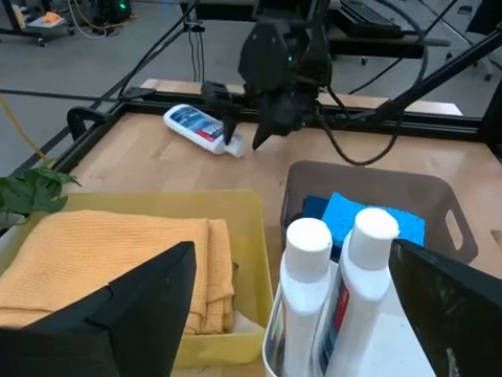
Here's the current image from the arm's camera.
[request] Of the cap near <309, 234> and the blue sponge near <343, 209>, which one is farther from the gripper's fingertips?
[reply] The blue sponge.
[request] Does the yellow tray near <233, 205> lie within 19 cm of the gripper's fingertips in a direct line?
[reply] No.
